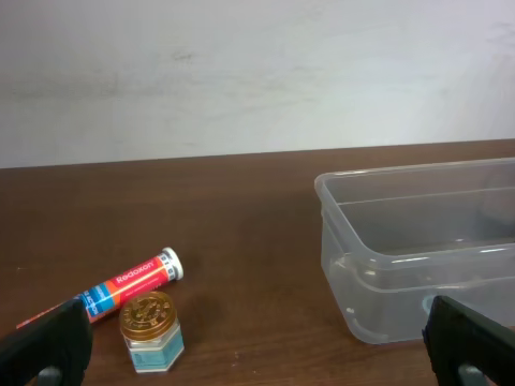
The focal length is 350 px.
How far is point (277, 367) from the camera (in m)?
0.266
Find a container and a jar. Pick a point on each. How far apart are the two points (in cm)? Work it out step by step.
Container: at (422, 220), depth ≈ 36.9 cm
Jar: at (149, 325), depth ≈ 24.3 cm
Gap across the image ≈ 25.7 cm
Depth gap = 36.9 − 24.3 = 12.6 cm
Distance = √(gap across the image² + depth gap²) = √(25.7² + 12.6²) = 28.6 cm
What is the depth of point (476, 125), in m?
0.653
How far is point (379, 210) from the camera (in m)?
0.354
